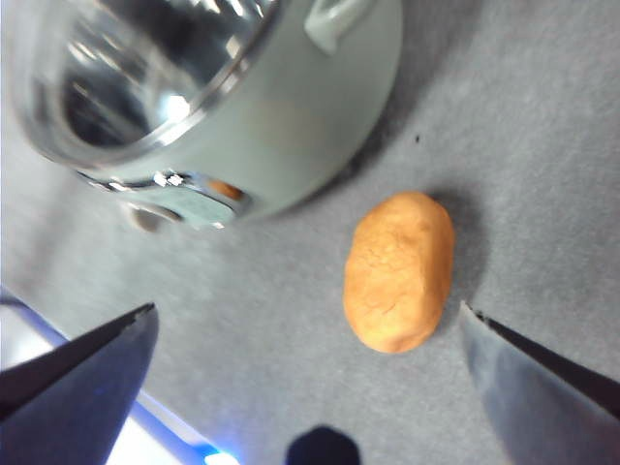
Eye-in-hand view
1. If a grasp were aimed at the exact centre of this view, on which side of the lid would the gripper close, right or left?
right
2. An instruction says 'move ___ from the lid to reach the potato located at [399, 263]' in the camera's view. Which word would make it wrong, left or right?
left
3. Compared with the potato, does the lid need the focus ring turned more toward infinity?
yes
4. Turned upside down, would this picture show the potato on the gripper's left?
yes
